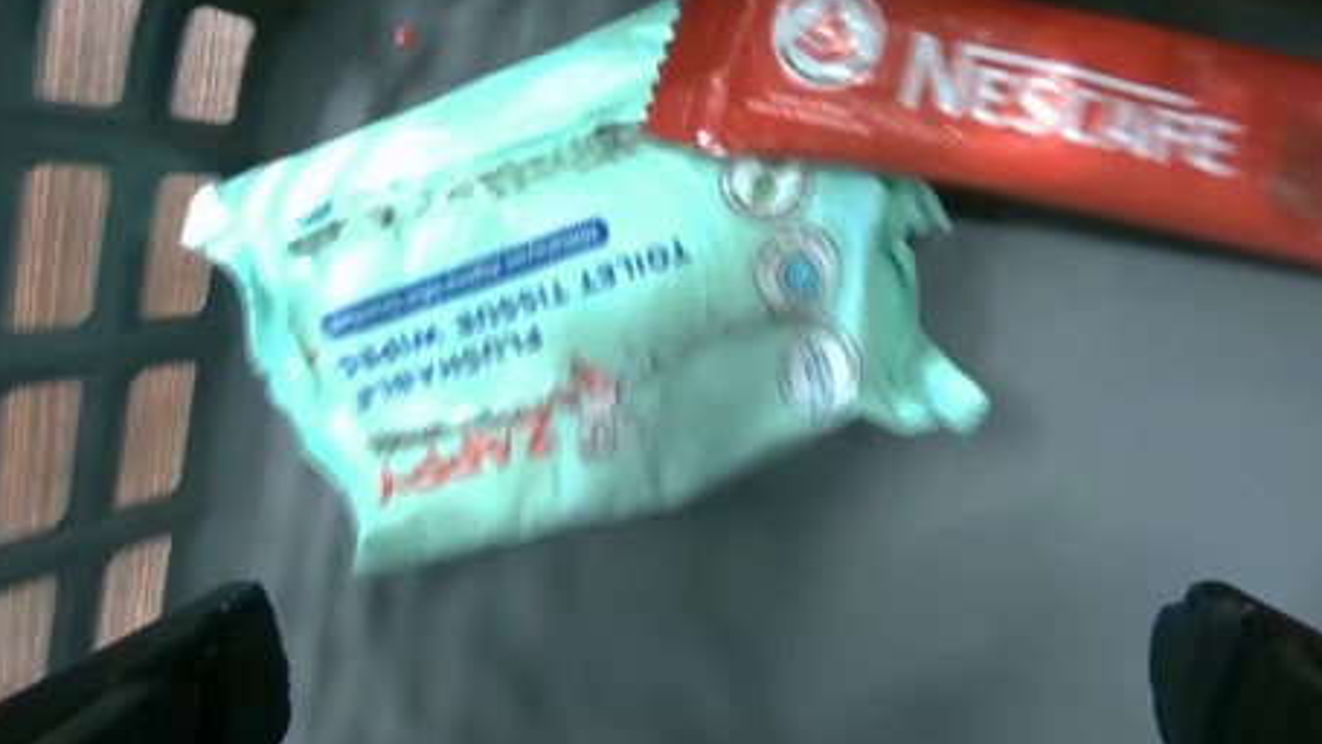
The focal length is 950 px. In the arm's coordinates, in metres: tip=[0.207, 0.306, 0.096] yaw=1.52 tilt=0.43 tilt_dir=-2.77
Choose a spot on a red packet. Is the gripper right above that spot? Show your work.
Red packet: at (861, 65)
Where the gripper would land: (802, 467)
Error right in the image ≈ 0.011 m
Error up in the image ≈ 0.063 m
Image right, in the arm's axes = (cos(yaw), sin(yaw)) = (cos(1.52), sin(1.52)) = (0.051, 0.999)
Image up, in the arm's axes = (-sin(yaw), cos(yaw)) = (-0.999, 0.051)
Move = error right × image right + error up × image up = 0.011 × (0.051, 0.999) + 0.063 × (-0.999, 0.051) = (-0.062, 0.014) m
Target = tip + move = (0.207, 0.306) + (-0.062, 0.014) = (0.145, 0.320) m
Length of the move = √((-0.062)² + 0.014²) = 0.064 m
Lined up (within 0.02 m)? 0.064 ≥ 0.02, so no
